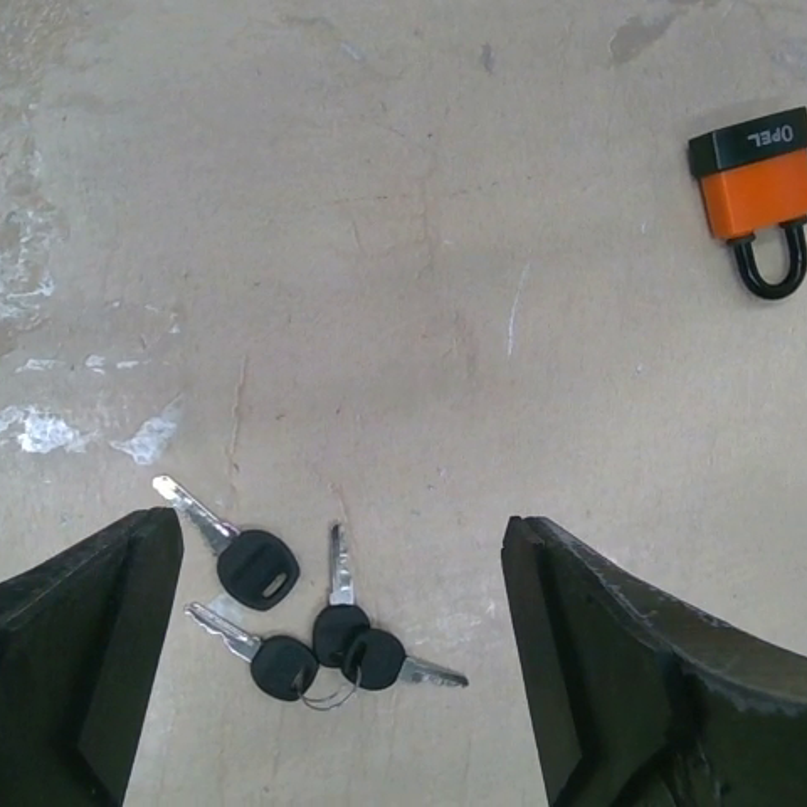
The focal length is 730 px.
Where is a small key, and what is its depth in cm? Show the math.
Pixel: (256, 567)
Edge pixels: (164, 476), (284, 596)
Span in the image = sqrt((284 - 164)**2 + (596 - 476)**2) = 170 px
True span ~ 6.2 cm
Distance from the camera = focal length * true span / span in the image = 730 * 6.2 / 170 = 26.6 cm
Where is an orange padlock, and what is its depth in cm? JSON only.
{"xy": [752, 172], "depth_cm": 28.3}
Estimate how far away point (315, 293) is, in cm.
27.1
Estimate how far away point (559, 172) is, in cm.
28.8
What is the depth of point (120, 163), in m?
0.26
